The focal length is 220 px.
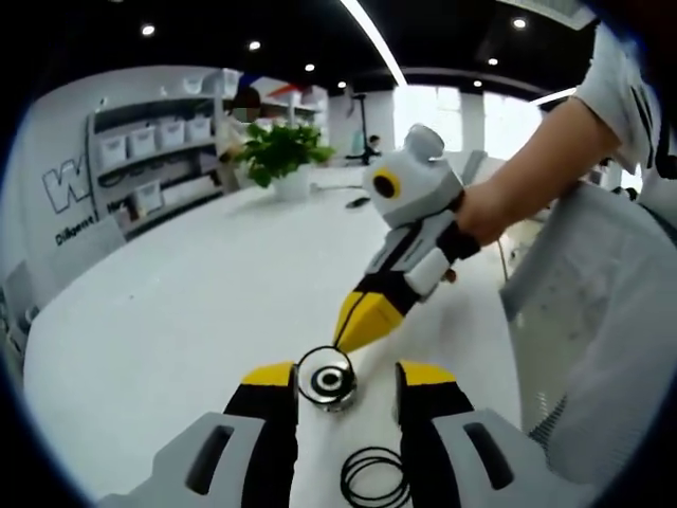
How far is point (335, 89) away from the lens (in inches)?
156.18

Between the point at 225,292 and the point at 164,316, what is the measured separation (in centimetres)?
11.1

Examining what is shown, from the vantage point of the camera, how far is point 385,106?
4073 mm

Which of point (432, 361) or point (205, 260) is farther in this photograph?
point (205, 260)

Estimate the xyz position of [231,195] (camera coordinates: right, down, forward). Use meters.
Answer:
(-0.638, -0.360, 1.122)

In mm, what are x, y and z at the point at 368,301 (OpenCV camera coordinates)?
(17, 29, 154)

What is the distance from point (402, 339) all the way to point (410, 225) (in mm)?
113

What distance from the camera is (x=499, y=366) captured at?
160 millimetres

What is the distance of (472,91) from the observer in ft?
10.938

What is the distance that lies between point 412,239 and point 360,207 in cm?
46.6

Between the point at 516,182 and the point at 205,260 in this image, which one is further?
the point at 205,260

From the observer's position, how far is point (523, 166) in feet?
0.530

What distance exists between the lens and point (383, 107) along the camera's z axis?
409.0 cm

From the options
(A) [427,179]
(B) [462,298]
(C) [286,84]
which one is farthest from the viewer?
(C) [286,84]

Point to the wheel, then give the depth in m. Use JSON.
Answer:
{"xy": [325, 379], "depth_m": 0.158}

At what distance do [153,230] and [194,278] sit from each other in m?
0.690

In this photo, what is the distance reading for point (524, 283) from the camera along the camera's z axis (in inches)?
9.02

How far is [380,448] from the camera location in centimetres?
11.8
